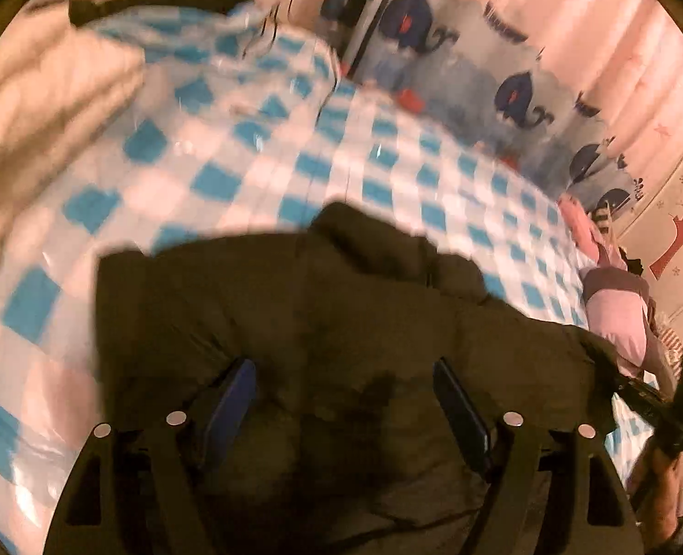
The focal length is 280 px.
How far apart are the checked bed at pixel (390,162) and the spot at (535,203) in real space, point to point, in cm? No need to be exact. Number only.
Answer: 47
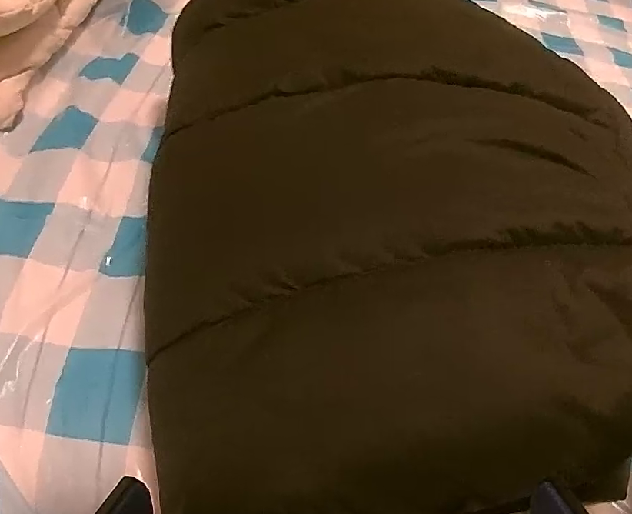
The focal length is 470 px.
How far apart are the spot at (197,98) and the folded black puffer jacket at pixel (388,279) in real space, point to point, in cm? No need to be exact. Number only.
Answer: 16
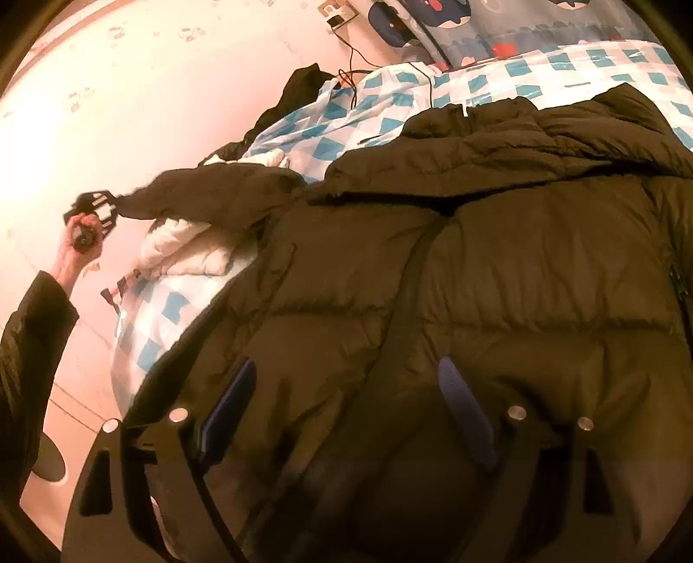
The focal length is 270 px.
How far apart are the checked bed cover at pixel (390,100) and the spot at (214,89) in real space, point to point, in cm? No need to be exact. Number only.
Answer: 66
